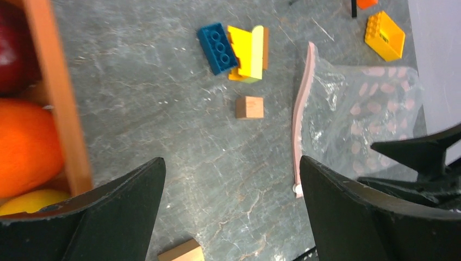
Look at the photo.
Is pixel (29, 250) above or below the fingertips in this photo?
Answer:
below
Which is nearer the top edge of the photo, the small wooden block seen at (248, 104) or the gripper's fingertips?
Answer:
the small wooden block seen at (248, 104)
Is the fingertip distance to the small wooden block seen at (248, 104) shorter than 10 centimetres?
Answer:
no
